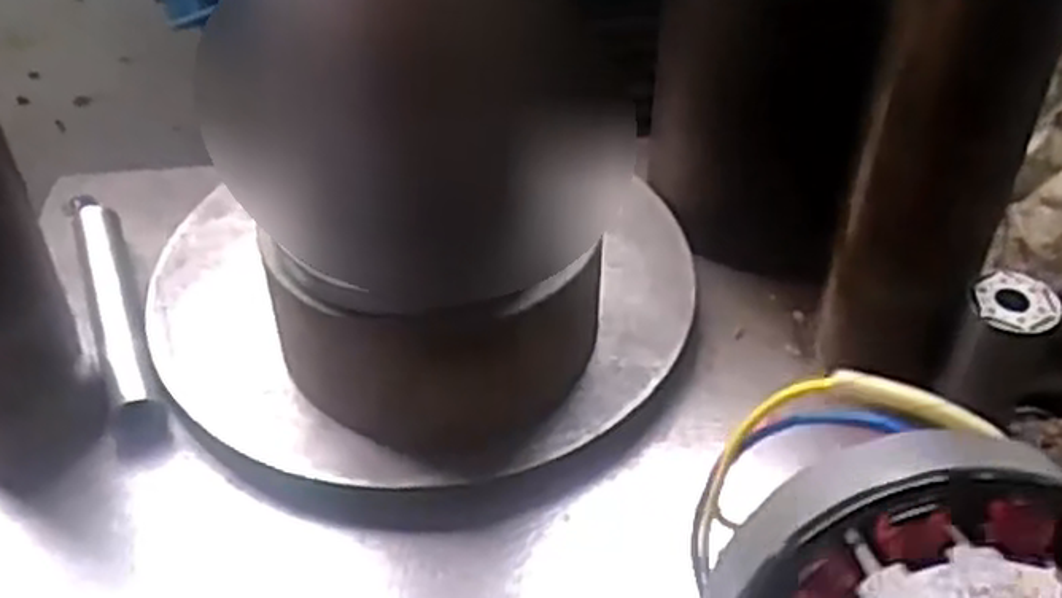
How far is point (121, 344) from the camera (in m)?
0.535
